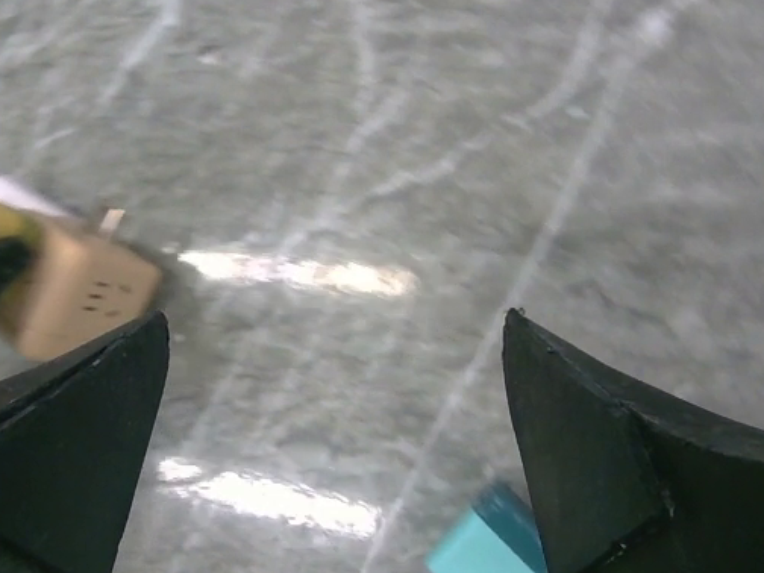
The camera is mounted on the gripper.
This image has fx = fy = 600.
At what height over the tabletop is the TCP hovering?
The drop is 0.143 meters.
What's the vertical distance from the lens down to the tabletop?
The camera is at 0.288 meters.
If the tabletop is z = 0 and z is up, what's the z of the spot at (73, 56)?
It's 0.000 meters up.
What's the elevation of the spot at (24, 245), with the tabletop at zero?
It's 0.074 meters up.
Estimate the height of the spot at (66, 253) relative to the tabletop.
Its height is 0.066 meters.
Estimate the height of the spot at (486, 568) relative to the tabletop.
It's 0.026 meters up.
